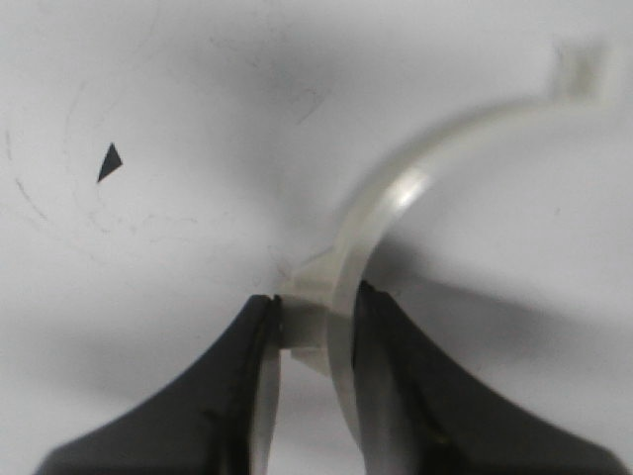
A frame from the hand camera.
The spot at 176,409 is 6.6 cm above the table.
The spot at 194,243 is 0.0 cm above the table.
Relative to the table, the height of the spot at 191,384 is 5.8 cm.
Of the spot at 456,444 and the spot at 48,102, the spot at 456,444 is higher.
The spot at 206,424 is 7.1 cm above the table.
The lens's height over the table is 13.1 cm.
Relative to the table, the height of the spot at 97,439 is 7.4 cm.
